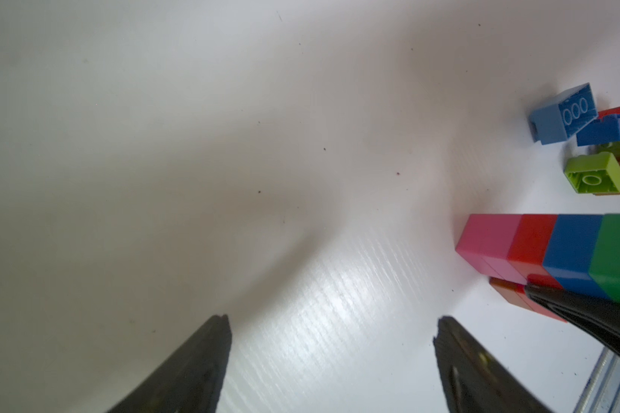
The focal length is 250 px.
how much distance between gripper fingers and the lime brick at pixel (593, 172)
A rough figure will do. Write numbers in words.
twenty-nine centimetres
